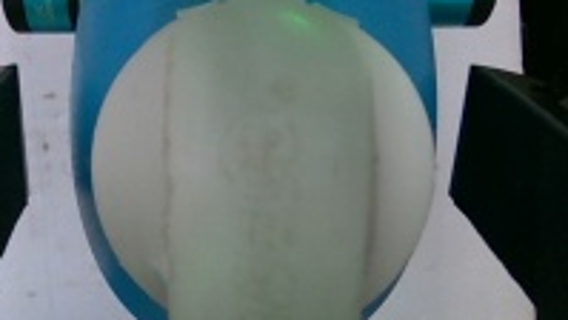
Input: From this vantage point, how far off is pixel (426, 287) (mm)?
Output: about 406 mm
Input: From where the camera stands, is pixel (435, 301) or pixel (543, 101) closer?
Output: pixel (543, 101)
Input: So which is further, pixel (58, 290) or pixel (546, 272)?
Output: pixel (58, 290)
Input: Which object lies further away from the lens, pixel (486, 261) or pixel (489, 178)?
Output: pixel (486, 261)
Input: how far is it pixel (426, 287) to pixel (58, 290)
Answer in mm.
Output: about 228 mm
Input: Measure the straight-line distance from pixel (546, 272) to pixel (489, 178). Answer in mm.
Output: about 18 mm
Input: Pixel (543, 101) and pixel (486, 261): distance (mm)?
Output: about 333 mm
